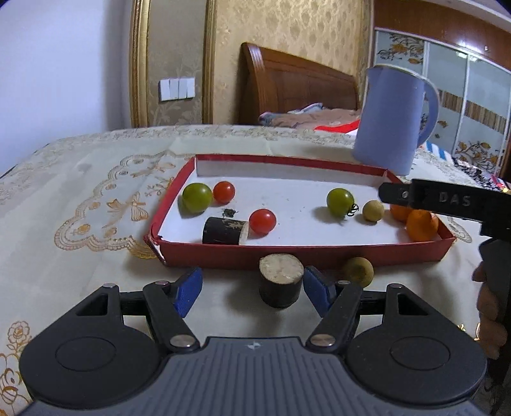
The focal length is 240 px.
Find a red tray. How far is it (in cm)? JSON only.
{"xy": [291, 187], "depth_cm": 33.8}
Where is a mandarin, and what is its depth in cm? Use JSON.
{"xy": [421, 223], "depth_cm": 23.3}
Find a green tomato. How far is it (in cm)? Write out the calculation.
Pixel: (197, 195)
Edge pixels: (182, 198), (212, 198)
Apparent size = 212 − 182 = 30 px
True size ≈ 3.3 cm
Distance from the camera = focal length × true size / apparent size = 240 × 3.3 / 30 = 26.4 cm
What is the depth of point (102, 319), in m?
0.060
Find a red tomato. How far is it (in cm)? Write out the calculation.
Pixel: (263, 220)
Edge pixels: (253, 212), (271, 230)
Apparent size = √((271 − 253)² + (230 − 212)²) = 25 px
True size ≈ 2.6 cm
Distance from the camera = focal length × true size / apparent size = 240 × 2.6 / 25 = 25.0 cm
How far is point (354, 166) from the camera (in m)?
0.353
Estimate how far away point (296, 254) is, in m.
0.187
